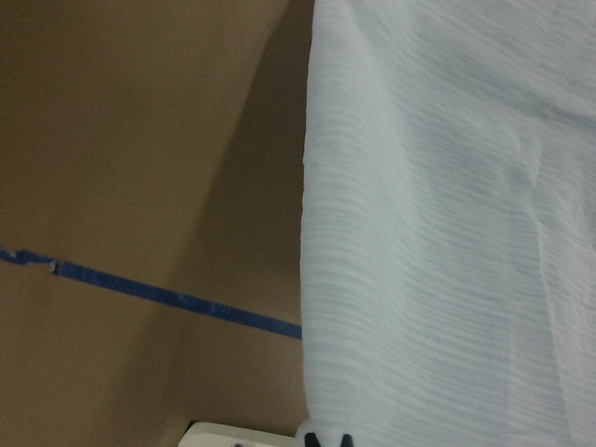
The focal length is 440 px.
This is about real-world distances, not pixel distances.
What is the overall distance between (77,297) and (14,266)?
0.04m

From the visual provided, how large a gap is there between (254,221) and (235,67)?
96 mm

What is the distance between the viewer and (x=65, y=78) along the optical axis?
0.25 meters

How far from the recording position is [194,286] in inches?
11.13

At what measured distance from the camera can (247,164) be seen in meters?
0.28

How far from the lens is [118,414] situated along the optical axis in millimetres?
273

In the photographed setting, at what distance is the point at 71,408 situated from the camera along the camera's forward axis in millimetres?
268

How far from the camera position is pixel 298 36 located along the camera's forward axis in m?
0.27

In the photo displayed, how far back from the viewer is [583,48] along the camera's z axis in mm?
300

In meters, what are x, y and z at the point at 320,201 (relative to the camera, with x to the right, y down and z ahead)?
(0.010, -0.010, 0.202)

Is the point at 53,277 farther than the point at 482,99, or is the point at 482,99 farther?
the point at 482,99

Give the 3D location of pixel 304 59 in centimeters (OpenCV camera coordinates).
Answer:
(0.4, -10.3, 27.4)

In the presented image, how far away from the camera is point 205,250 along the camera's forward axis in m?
0.28

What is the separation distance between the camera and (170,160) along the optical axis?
10.63 inches

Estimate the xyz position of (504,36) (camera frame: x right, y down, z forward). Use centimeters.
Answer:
(13.7, -12.4, 28.8)

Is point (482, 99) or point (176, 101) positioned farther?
point (482, 99)

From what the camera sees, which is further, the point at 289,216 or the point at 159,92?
the point at 289,216

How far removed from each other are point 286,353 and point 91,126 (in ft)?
0.61

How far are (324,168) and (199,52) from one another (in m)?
0.12

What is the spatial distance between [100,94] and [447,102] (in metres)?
0.22

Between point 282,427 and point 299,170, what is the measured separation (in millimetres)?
173
